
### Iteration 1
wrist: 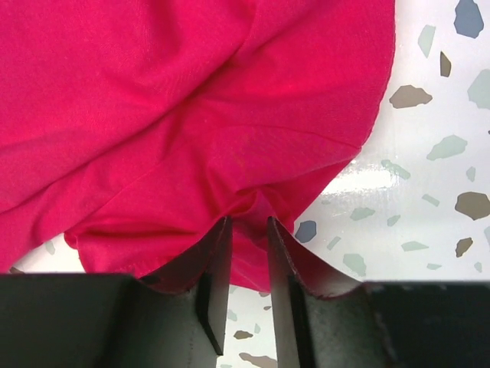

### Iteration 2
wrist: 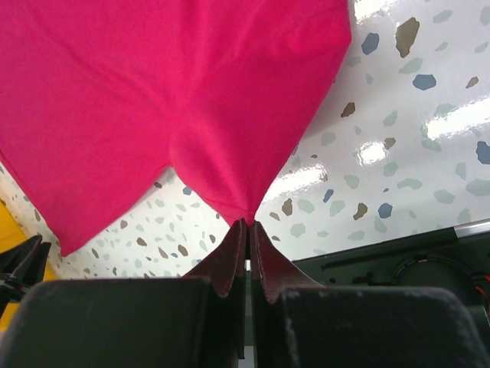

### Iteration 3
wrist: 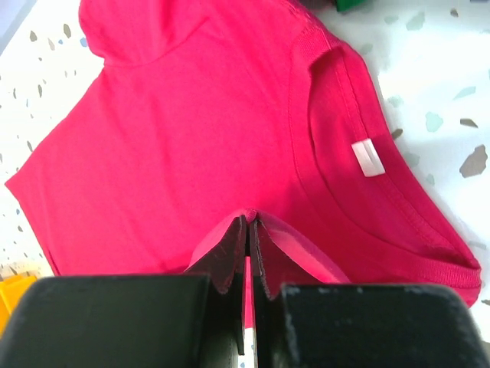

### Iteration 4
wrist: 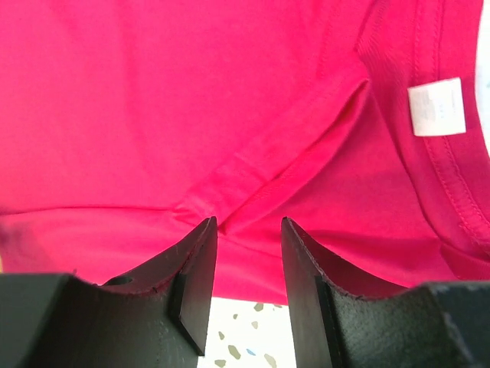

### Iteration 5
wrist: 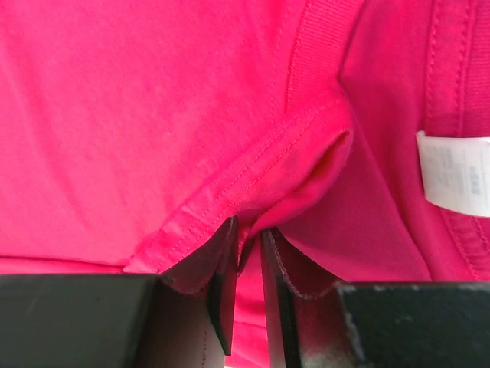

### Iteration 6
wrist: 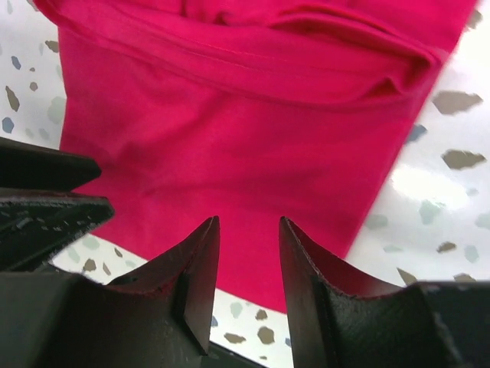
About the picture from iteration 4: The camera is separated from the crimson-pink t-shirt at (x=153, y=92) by twenty-four centimetres.
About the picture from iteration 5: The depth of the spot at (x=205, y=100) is fourteen centimetres.
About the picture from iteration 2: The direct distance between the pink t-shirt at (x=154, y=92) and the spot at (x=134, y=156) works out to nine centimetres.
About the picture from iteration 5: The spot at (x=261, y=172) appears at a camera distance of fourteen centimetres.
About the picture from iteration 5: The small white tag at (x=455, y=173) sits ten centimetres from the camera.
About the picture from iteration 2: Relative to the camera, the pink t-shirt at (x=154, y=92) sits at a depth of thirty-four centimetres.
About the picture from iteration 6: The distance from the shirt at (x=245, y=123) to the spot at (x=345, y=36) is seven centimetres.
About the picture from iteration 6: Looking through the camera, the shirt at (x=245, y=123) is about seventeen centimetres away.
